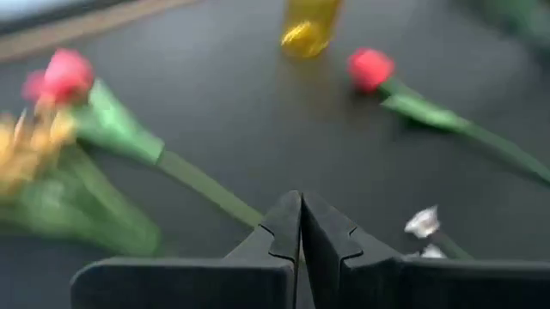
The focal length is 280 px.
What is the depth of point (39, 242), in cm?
21.4
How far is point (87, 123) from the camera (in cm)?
26.0
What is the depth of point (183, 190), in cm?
24.4
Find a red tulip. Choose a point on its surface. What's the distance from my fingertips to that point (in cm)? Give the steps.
Where the fingertips would meet: pixel (302, 205), depth ≈ 11.0 cm
Red tulip: pixel (56, 86), depth ≈ 25.7 cm
Ahead = object depth - fingertip depth = 25.7 - 11.0 = 14.7 cm
Right of the fingertips ≈ -21.6 cm
Down from the fingertips ≈ -8.5 cm
Total distance = √(ahead² + right² + down²) = √(14.7² + (-21.6)² + (-8.5)²) = 27.5 cm
